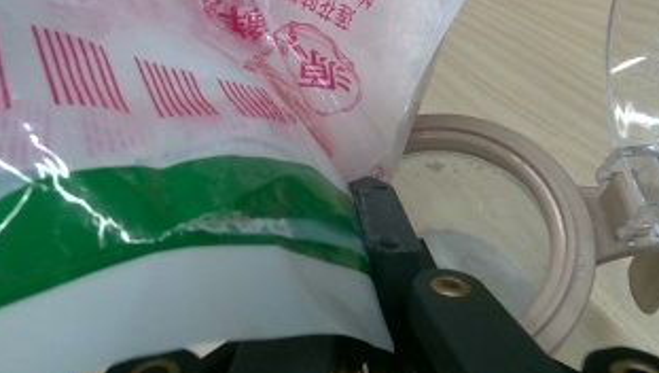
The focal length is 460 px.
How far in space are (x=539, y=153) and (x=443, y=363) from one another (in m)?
0.088

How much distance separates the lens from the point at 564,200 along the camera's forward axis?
120 millimetres

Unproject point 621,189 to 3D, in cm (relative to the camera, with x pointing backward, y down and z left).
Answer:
(-11.0, 0.1, -6.8)

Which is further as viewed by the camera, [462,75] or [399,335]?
[462,75]

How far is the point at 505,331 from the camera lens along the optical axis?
0.064 m

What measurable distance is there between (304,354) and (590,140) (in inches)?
8.44

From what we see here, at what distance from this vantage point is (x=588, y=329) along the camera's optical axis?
18.6cm

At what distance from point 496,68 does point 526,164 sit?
0.500 feet

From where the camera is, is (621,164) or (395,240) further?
(621,164)

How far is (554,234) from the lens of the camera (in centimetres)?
11.9

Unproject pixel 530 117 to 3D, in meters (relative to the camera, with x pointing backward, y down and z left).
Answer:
(-0.242, -0.036, -0.104)

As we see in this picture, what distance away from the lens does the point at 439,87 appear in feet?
0.872

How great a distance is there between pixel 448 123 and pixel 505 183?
2.4 cm

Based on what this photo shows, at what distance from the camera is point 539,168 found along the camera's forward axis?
12.7cm

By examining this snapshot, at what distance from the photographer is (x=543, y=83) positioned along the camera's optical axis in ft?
0.821

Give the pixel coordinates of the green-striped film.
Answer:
[126,217]

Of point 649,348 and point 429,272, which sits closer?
point 429,272

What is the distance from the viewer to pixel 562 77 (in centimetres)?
24.9
